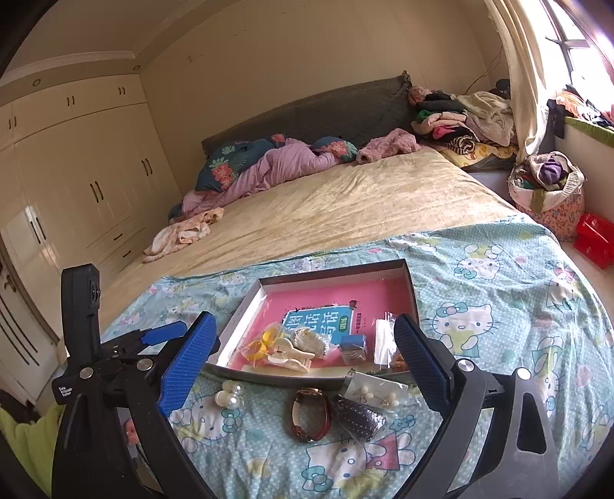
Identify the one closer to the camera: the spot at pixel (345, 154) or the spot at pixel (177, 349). Should be the spot at pixel (177, 349).
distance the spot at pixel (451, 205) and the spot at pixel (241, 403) Around 697 millimeters.
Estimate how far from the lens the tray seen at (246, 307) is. I'd say 438 millimeters.
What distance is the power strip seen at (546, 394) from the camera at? No power strip in view, so I can't say.
